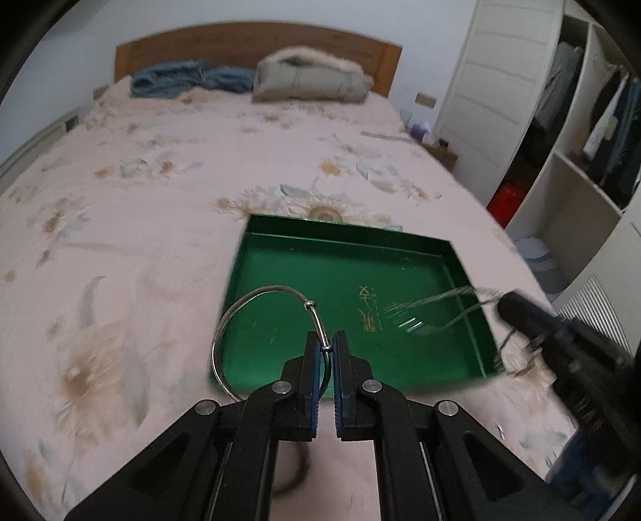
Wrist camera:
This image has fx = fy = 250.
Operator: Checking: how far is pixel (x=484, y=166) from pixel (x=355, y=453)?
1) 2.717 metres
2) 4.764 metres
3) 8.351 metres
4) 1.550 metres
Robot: 4) 1.550 metres
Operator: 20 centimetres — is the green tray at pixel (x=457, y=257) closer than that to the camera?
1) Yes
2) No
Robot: 2) No
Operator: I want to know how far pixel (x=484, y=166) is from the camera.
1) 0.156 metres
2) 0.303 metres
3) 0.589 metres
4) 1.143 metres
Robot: 4) 1.143 metres
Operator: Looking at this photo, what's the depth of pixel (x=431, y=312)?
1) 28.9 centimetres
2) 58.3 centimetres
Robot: 1) 28.9 centimetres
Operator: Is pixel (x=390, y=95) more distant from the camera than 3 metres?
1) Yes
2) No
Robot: 2) No
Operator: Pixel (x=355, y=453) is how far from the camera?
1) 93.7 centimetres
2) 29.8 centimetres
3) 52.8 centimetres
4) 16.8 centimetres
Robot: 4) 16.8 centimetres
